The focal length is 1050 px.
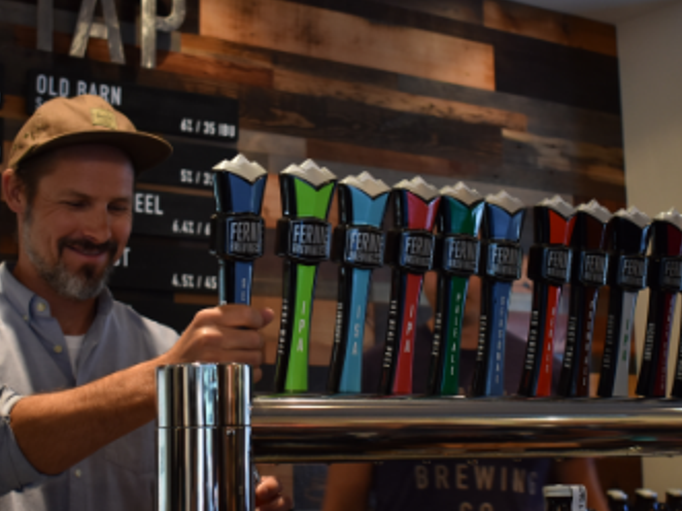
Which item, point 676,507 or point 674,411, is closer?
point 674,411

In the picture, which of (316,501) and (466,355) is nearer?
(466,355)

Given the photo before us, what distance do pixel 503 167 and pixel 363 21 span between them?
31.3 inches

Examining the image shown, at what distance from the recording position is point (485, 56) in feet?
13.5

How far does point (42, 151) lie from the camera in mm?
2102

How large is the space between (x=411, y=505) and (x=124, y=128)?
3.15 ft

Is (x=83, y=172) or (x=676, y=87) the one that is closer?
(x=83, y=172)

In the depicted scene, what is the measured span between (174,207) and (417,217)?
240cm

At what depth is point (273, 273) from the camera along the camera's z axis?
3458mm

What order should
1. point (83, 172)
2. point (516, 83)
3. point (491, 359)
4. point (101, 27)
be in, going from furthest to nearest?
point (516, 83) → point (101, 27) → point (83, 172) → point (491, 359)

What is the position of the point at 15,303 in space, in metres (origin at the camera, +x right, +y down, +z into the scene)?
(-0.65, 0.10, 2.06)

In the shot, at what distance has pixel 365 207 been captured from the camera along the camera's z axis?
35.4 inches

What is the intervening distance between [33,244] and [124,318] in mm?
253

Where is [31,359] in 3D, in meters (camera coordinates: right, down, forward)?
(-0.61, 0.20, 2.02)

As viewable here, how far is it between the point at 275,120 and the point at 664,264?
256 cm

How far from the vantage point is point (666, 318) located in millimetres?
1106

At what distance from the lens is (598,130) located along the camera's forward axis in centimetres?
438

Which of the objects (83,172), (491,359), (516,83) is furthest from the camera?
(516,83)

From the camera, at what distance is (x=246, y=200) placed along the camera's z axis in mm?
841

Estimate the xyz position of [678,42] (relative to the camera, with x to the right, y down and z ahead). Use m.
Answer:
(1.32, -0.84, 4.21)

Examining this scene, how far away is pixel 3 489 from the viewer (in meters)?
1.50

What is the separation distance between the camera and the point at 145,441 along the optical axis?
1.97m

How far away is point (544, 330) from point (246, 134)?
2.56 metres
